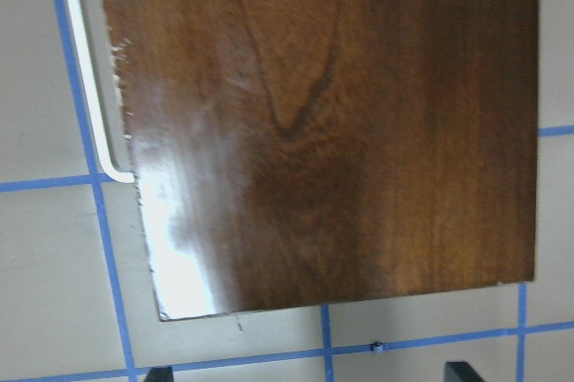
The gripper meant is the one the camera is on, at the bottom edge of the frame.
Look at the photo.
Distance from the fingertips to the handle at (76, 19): 44.5cm.
